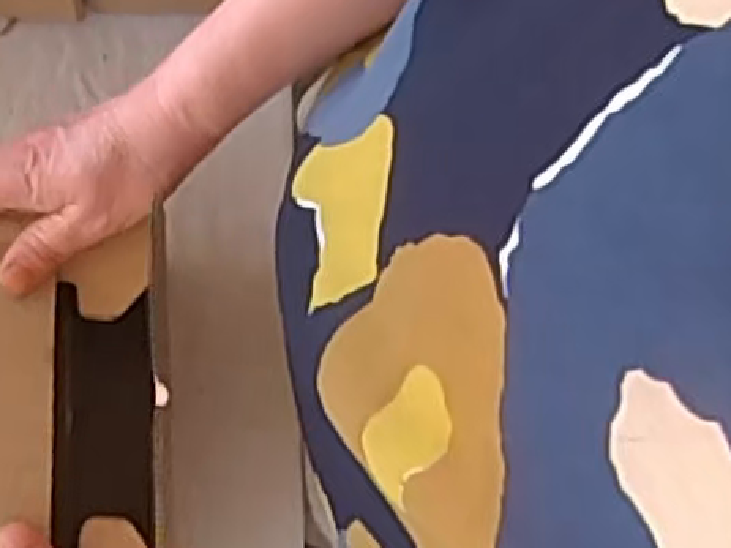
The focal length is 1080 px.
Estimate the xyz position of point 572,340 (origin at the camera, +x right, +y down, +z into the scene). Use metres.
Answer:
(0.046, 0.014, 0.276)

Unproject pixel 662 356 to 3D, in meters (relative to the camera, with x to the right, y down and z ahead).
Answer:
(0.057, 0.015, 0.240)

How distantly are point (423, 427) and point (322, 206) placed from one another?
0.316ft

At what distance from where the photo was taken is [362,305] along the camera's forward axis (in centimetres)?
38.2

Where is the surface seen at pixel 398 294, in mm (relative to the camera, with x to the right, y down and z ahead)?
(9, 5, 359)

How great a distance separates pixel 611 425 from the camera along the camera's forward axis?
266 mm

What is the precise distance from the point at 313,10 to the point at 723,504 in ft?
0.882

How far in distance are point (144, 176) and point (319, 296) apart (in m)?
0.118

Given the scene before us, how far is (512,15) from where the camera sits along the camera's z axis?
0.315 meters

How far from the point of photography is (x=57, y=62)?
643 mm

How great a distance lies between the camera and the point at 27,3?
0.616 metres

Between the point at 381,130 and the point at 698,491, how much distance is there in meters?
0.175

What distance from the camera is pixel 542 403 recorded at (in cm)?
29.1

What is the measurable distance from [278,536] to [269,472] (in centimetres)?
3.4

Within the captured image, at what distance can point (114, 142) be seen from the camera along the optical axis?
0.463m

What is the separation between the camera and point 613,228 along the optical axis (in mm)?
257

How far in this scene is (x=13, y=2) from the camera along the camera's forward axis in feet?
2.020
